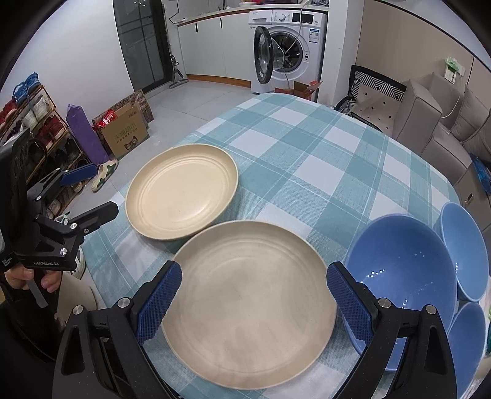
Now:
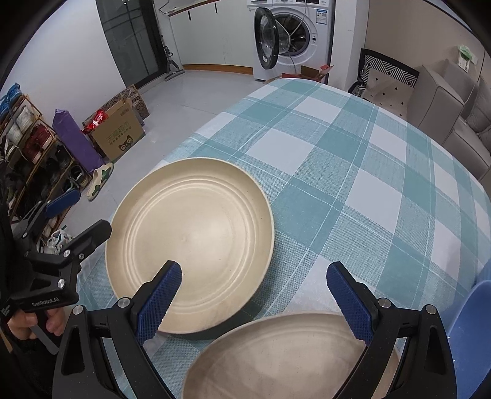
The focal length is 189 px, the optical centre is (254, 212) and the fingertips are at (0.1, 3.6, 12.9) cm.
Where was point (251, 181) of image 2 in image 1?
[230, 158]
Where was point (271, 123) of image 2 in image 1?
[250, 126]
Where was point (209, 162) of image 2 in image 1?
[203, 146]
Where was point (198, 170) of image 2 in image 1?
[195, 151]
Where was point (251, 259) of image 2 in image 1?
[221, 203]
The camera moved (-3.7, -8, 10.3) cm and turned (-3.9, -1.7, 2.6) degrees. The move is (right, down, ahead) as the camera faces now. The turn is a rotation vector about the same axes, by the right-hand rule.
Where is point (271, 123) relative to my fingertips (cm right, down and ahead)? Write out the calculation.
Same point in image 1: (250, 126)
Lens distortion: too large to triangulate
Depth ≈ 29.1 cm
Right of the camera ≈ 2.8 cm
Down from the camera ≈ -14.8 cm
Offset = (right, down, depth) − fingertips = (2.8, -14.8, 29.1) − (0.1, 3.6, 12.9) = (2.7, -18.4, 16.2) cm
Between the fingers? no
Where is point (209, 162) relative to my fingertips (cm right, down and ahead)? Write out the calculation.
Same point in image 1: (203, 146)
Lens distortion: too large to triangulate
Depth ≈ 22.1 cm
Right of the camera ≈ -5.5 cm
Down from the camera ≈ -6.1 cm
Offset = (right, down, depth) − fingertips = (-5.5, -6.1, 22.1) − (0.1, 3.6, 12.9) = (-5.6, -9.7, 9.2) cm
Between the fingers? no
